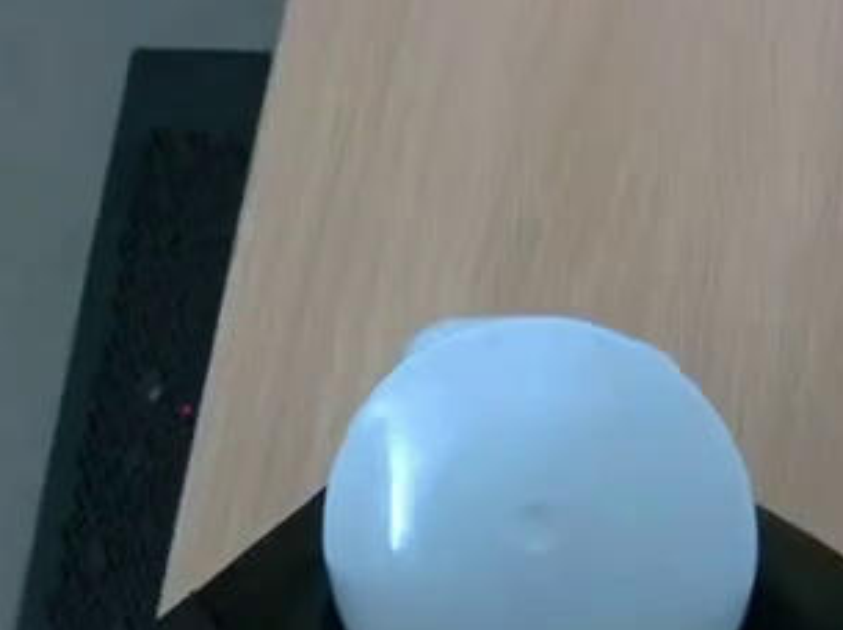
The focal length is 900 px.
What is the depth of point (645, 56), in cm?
17.8
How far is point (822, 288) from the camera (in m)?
0.163
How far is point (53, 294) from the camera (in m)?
1.054
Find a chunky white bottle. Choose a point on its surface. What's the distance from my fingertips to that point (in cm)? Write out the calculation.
Where the fingertips would meet: at (505, 528), depth ≈ 11.0 cm
Chunky white bottle: at (540, 529), depth ≈ 7.6 cm
Ahead = object depth − fingertip depth = 7.6 − 11.0 = -3.4 cm
Right of the fingertips ≈ 0.0 cm
Down from the fingertips ≈ -0.6 cm
Distance = √(ahead² + right² + down²) = √((-3.4)² + 0.0² + (-0.6)²) = 3.5 cm
